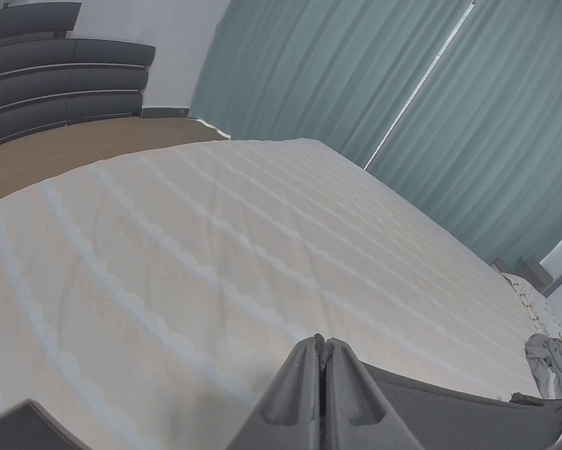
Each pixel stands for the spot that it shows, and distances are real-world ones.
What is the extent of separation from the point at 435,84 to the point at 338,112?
2.241ft

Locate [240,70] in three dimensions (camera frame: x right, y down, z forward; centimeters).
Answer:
(-38.2, -128.6, 157.0)

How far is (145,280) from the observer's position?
189mm

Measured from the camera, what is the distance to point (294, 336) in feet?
0.658

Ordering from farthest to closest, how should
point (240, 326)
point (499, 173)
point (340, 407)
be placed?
point (499, 173) > point (240, 326) > point (340, 407)

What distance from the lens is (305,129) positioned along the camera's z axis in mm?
1495

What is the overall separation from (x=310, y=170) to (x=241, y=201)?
0.354 meters

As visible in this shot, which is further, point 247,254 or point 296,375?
point 247,254

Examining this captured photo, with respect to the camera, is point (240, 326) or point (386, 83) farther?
point (386, 83)

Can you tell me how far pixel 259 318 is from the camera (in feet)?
0.671

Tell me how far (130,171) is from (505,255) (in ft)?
7.221

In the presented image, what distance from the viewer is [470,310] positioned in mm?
378

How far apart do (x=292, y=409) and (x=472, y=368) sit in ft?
1.387

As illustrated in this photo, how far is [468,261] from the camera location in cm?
71.9

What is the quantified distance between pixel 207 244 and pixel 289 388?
223mm

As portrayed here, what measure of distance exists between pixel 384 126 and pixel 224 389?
1.525 meters

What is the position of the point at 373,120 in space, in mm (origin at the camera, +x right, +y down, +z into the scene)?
(597, -715, 1247)

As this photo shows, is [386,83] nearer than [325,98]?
Yes

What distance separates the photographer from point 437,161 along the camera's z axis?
1136mm

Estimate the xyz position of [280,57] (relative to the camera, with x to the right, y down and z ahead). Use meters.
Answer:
(-0.051, -1.273, 1.380)

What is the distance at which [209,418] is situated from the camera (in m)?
0.118

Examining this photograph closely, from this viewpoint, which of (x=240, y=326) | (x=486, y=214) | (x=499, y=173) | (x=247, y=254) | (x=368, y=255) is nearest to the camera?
(x=240, y=326)

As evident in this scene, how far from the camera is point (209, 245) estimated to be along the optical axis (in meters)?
0.258
